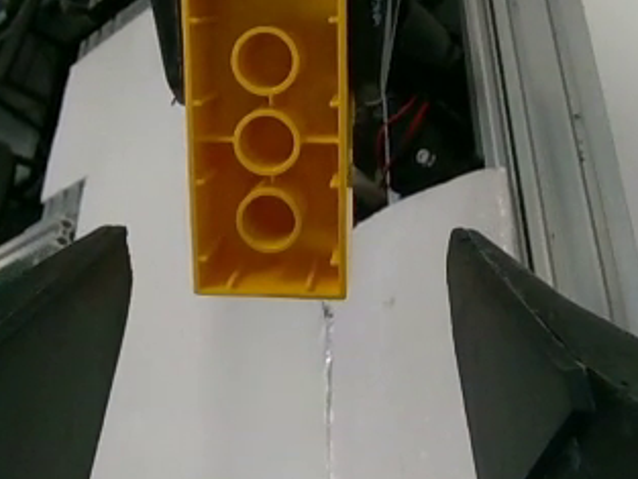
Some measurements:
Would the surface at <539, 210> be farther from the viewpoint than the surface at <29, 84>? Answer yes or no. Answer: no
depth of the surface at <129, 9> Answer: About 100.0 cm.
Pick the farther one: the surface at <49, 51> or the surface at <164, 457>. Answer: The surface at <49, 51> sits farther back.
Is it the case that the surface at <612, 257> is closer to the camera than the surface at <361, 276>? Answer yes or no. Answer: yes
What is the direct line distance between the surface at <49, 51> and the surface at <164, 457>? Answer: It's about 234.8 cm.
Checking: how far is the surface at <539, 210> from the surface at <612, 257>? Answer: approx 5.8 cm
What is the distance between the surface at <129, 9> and the surface at <29, 84>, measured point to point? Answer: ~180.7 cm
